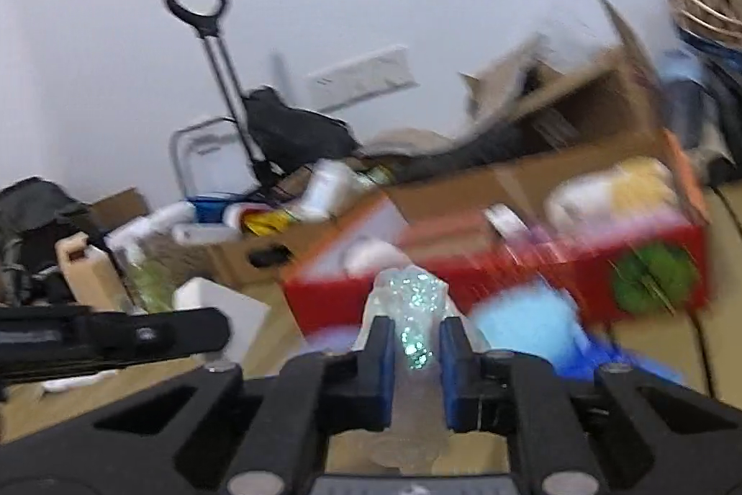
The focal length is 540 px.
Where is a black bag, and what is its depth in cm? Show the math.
Position in the image: (292, 136)
Opposite edges: (278, 169), (306, 110)
Apparent span = sqrt((306 - 278)^2 + (169 - 110)^2) = 65 px
Physical span ≈ 13.3 cm
Distance from the camera = focal length * physical span / apparent span = 540 * 13.3 / 65 = 110.5 cm
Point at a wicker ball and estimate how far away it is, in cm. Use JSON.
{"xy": [716, 3], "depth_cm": 77.0}
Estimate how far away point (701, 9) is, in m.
0.79
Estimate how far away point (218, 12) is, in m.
1.04
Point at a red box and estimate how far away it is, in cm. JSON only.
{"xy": [652, 266], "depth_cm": 31.3}
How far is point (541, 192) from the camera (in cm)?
55.8
